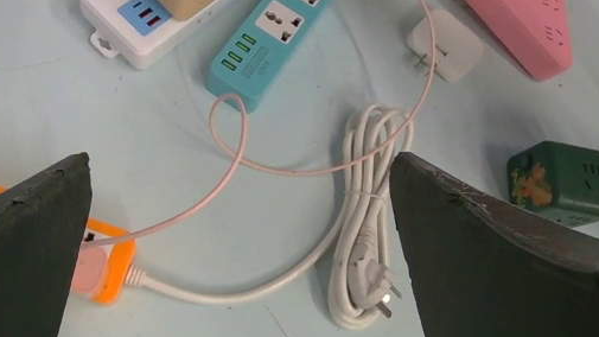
[request] Keeping the blue power strip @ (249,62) visible while masking the white plug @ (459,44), from which side of the image should a card slide in: right or left?
[reply] Right
[request] Which way in the image would the white plug need to slide to cover the blue power strip, left or right?
[reply] Left
